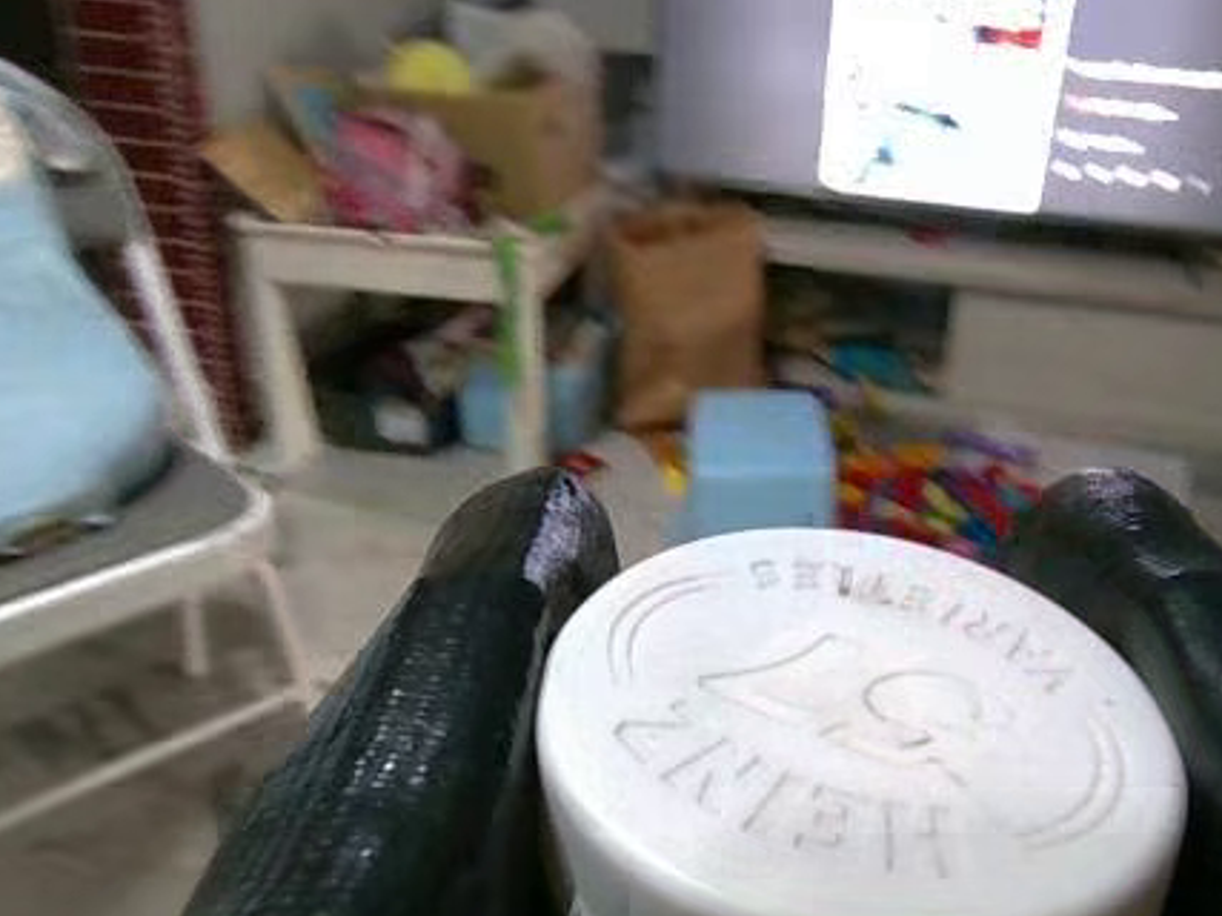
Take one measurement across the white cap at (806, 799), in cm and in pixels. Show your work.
Real size: about 3.4 cm
Edge pixels: (540, 725), (1160, 899)
Size in pixels = sqrt((1160 - 540)^2 + (899 - 725)^2) = 644 px
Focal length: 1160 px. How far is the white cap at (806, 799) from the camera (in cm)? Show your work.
Distance = focal length * real size / size in pixels = 1160 * 3.4 / 644 = 6.1 cm
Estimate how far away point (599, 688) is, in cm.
6.6
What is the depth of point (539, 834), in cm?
6.2
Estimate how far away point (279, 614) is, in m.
1.102
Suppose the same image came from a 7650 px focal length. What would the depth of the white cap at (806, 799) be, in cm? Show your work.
Distance = focal length * real size / size in pixels = 7650 * 3.4 / 644 = 40.4 cm
